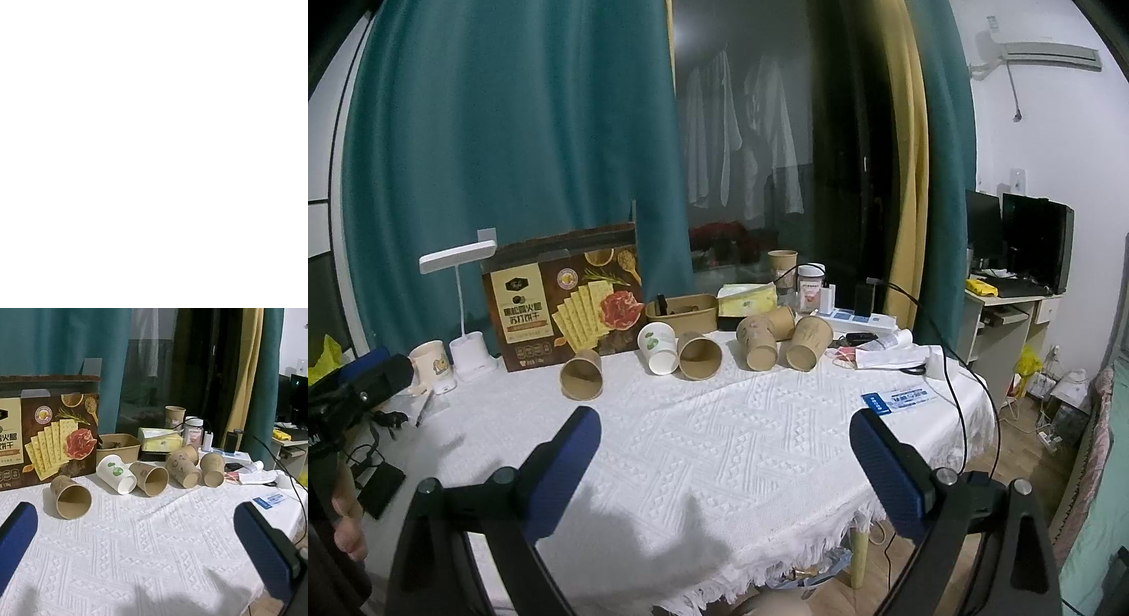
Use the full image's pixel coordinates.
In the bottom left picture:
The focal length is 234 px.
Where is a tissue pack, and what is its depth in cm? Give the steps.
Pixel: (162, 441)
Edges: (159, 453), (160, 428)
Size in the image = √((160 − 159)² + (453 − 428)²) = 25 px
Physical size ≈ 7.6 cm
Depth = focal length × physical size ÷ size in the image = 234 × 7.6 ÷ 25 = 71.1 cm
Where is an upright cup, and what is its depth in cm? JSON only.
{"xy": [175, 416], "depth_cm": 81.8}
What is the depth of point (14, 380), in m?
0.426
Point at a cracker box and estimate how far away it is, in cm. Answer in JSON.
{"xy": [30, 438], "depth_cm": 48.2}
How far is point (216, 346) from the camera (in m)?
1.212
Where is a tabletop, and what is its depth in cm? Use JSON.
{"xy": [137, 556], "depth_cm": 34.9}
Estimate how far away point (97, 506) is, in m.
0.479
